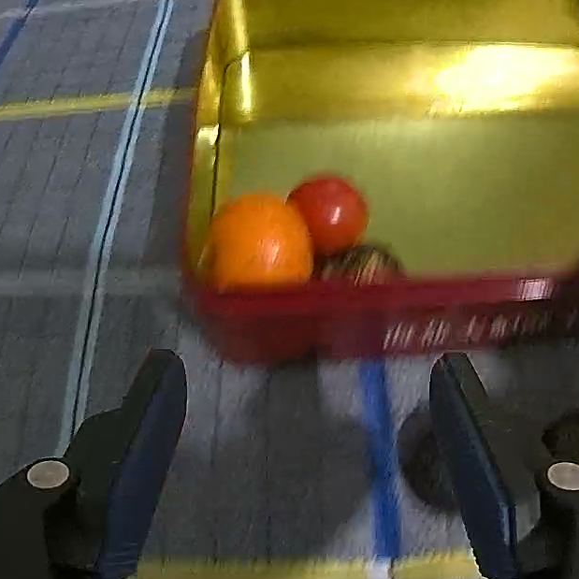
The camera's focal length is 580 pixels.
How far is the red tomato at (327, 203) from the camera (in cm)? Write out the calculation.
Physical span: about 2.8 cm
Opposite edges: (316, 177), (349, 249)
Apparent span = sqrt((349 - 316)^2 + (249 - 177)^2) = 79 px
Distance = focal length * physical span / apparent span = 580 * 2.8 / 79 = 20.6 cm
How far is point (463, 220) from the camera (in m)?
0.227
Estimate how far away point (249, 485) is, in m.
0.164
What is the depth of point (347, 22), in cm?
28.4
